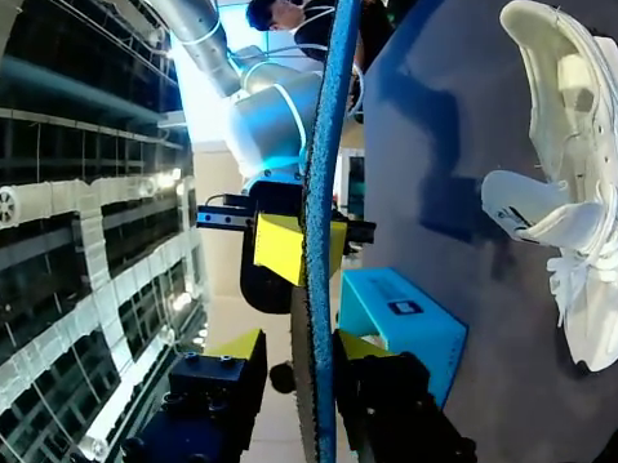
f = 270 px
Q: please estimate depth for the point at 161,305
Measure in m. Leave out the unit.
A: 5.27
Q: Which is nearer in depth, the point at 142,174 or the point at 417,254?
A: point at 417,254
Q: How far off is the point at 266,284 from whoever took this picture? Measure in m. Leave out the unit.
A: 0.22
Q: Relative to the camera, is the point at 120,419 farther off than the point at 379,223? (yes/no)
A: Yes
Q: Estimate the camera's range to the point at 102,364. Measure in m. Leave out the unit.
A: 3.21
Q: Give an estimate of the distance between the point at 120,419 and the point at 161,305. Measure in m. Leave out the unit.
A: 2.79
